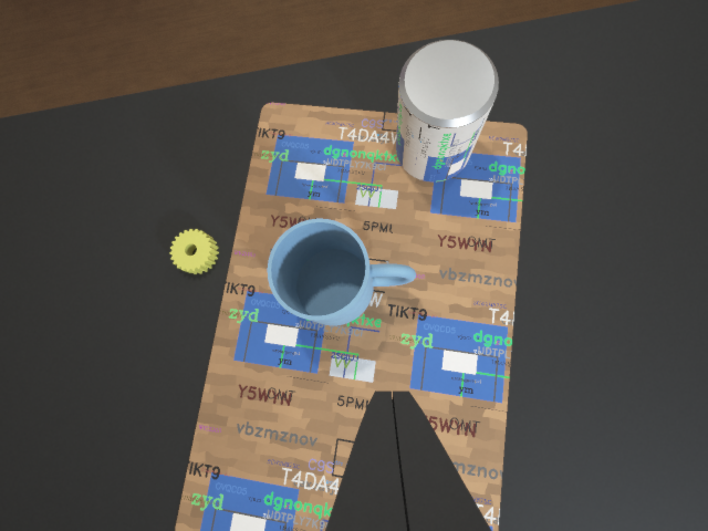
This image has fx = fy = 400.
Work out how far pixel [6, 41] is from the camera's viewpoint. 160.7cm
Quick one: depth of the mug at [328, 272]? 38.6cm
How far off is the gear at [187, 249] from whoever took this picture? 39.5cm
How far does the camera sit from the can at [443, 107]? 29.4cm
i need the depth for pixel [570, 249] 37.7cm
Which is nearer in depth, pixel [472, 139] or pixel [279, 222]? Pixel [472, 139]
